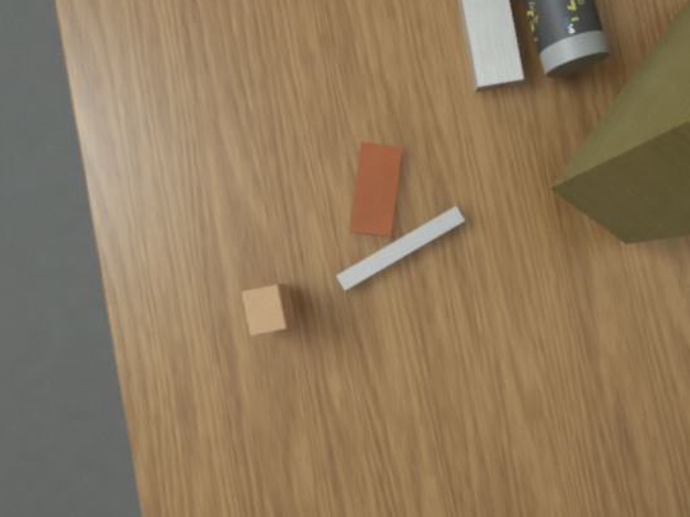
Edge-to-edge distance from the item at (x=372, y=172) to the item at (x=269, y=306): 0.057 m
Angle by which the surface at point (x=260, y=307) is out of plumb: 90 degrees
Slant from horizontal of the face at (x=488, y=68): 0 degrees
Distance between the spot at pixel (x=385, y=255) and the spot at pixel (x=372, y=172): 0.060 m
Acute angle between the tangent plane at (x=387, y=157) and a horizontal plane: 0 degrees
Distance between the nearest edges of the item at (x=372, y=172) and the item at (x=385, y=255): 0.005 m
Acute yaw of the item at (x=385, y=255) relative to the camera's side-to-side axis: 30 degrees
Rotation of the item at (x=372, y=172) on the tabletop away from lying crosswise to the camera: 82 degrees
